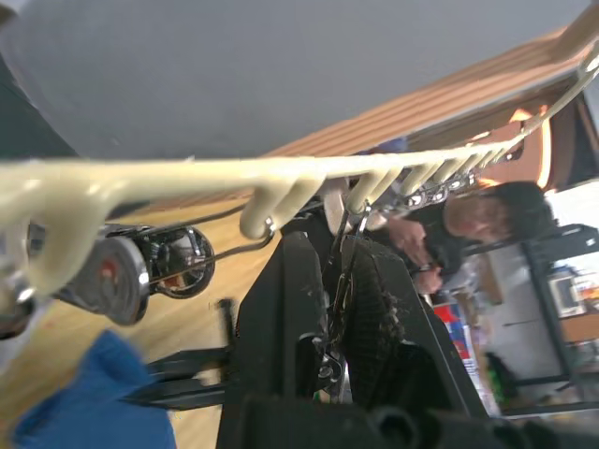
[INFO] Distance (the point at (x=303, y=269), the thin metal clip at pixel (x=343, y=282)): 0.013 meters
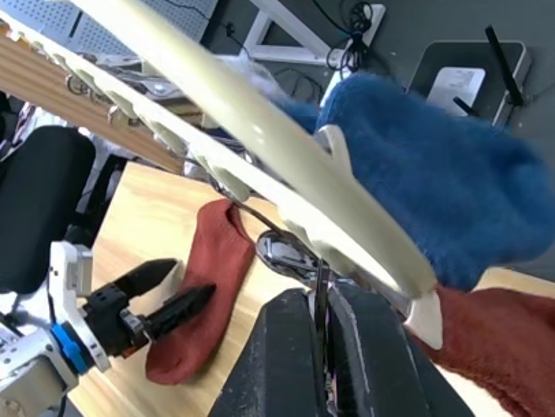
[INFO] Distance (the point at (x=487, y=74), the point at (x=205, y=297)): 0.814 meters
